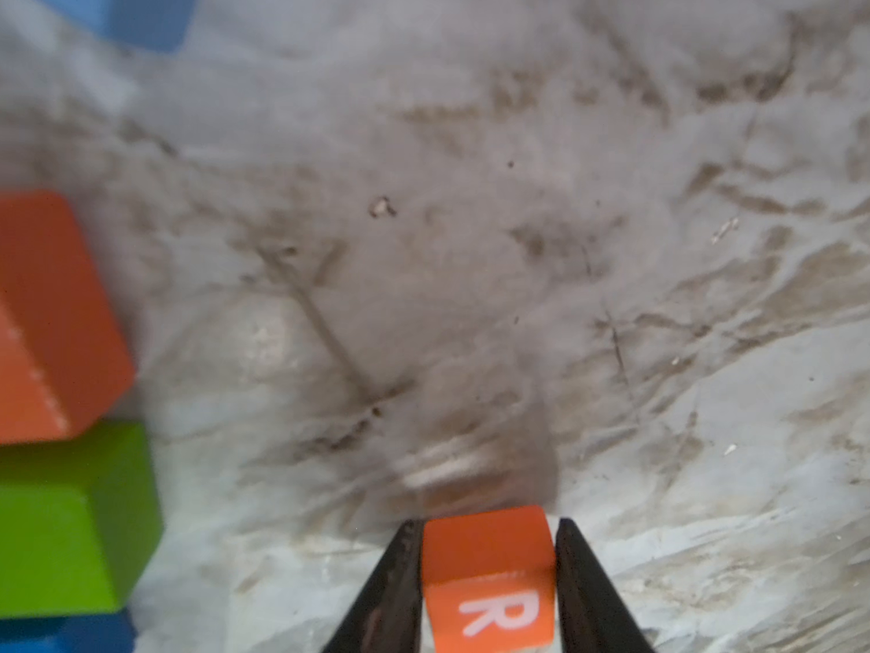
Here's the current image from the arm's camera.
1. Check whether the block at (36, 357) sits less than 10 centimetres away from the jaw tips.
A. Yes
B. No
A.
